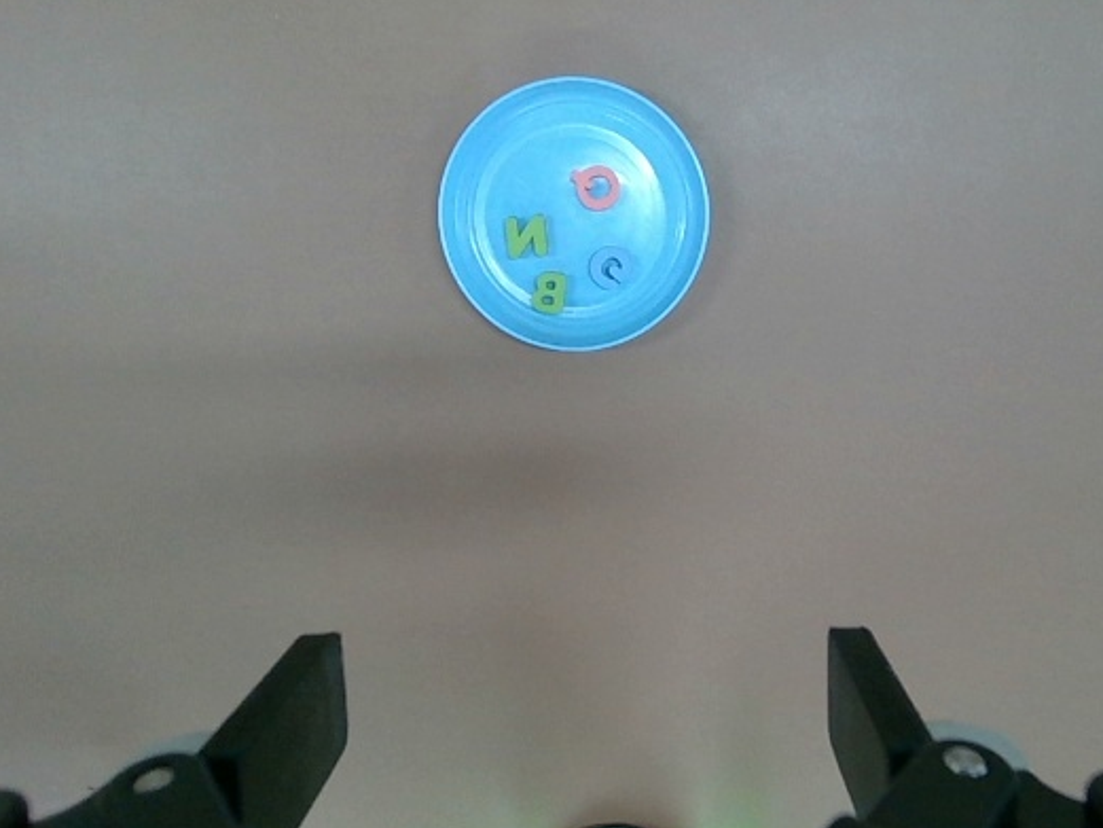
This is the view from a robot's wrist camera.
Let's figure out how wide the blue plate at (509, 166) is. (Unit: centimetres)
about 19.8 centimetres
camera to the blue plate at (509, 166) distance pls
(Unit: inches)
about 24.1 inches
